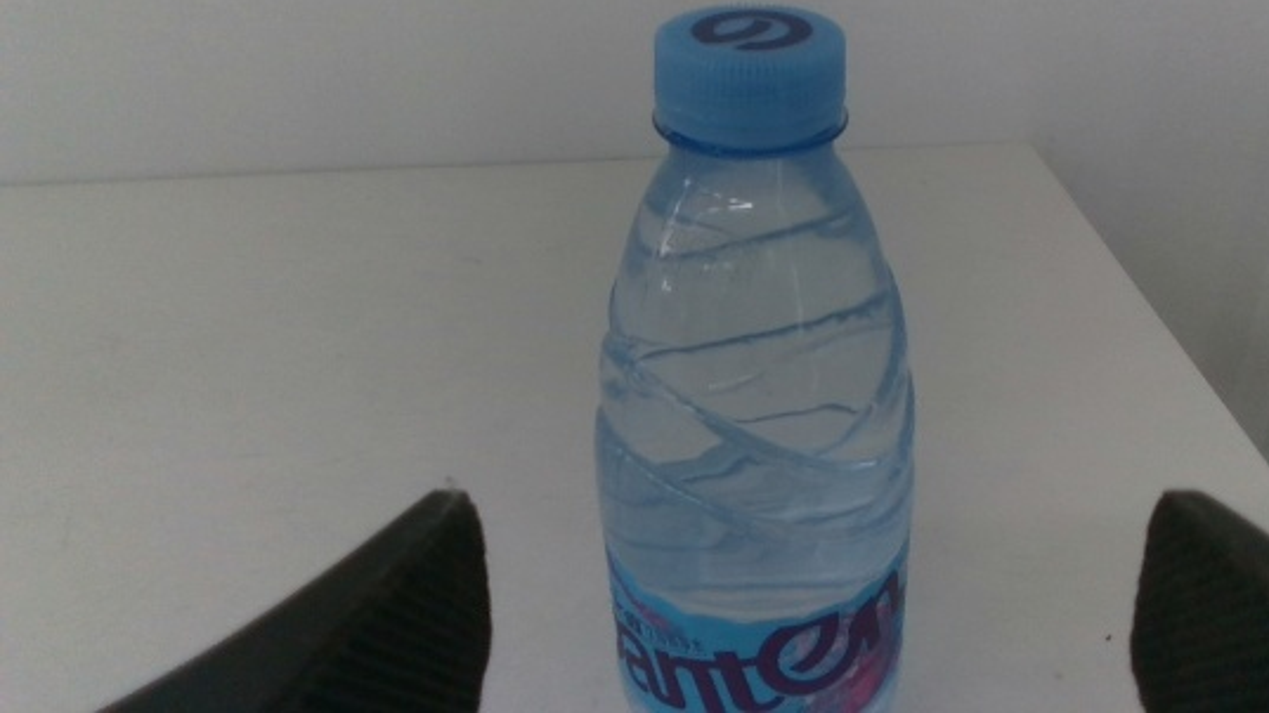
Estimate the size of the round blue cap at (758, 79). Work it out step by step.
Real size ≈ 2.9 cm
Opposite edges: (655, 79), (842, 79)
Size in pixels = 842 - 655 = 187 px
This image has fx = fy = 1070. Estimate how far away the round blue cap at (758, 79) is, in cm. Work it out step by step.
Depth = focal length * real size / size in pixels = 1070 * 2.9 / 187 = 16.6 cm
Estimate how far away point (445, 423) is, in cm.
35.8
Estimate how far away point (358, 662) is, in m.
0.086
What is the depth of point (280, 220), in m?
0.486
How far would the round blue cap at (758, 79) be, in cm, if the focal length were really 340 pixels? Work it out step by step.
Depth = focal length * real size / size in pixels = 340 * 2.9 / 187 = 5.3 cm
